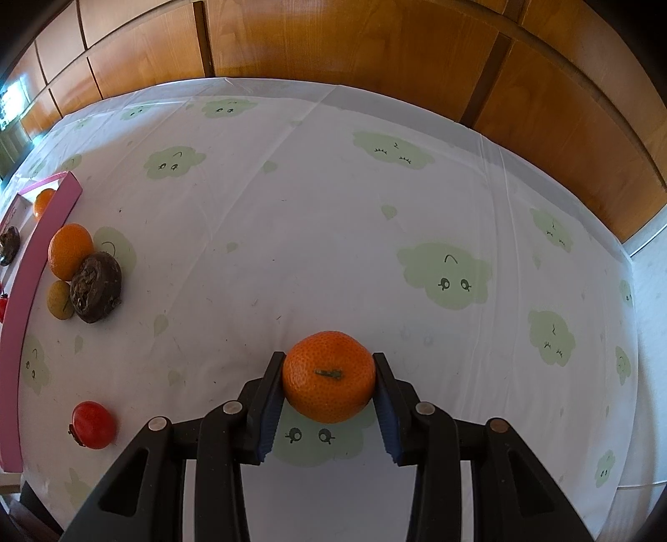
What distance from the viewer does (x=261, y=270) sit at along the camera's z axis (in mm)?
138

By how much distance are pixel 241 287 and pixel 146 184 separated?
0.454 ft

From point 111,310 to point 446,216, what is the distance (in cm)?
23.7

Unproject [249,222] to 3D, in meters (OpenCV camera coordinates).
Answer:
(-0.049, -0.043, 0.150)

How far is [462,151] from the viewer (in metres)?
0.202

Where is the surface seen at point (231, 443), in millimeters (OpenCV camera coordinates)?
(-29, 45, 62)

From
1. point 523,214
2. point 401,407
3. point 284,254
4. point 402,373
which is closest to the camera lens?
point 401,407

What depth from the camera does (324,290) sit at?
0.449 feet

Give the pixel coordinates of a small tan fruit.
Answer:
[59, 299]

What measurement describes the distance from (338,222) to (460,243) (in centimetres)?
8.5

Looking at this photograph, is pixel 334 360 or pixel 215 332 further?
pixel 215 332

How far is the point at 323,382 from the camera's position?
92 millimetres

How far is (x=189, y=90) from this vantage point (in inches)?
8.91

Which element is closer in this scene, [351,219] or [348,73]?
[351,219]

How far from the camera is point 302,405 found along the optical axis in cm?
9.4

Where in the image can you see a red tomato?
[93,424]

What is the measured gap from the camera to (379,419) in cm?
9.3

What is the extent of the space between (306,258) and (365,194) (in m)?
0.065

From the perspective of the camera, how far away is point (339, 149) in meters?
0.182

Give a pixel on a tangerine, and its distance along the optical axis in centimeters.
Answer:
(329, 375), 9.3 centimeters

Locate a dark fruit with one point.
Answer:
(96,287)
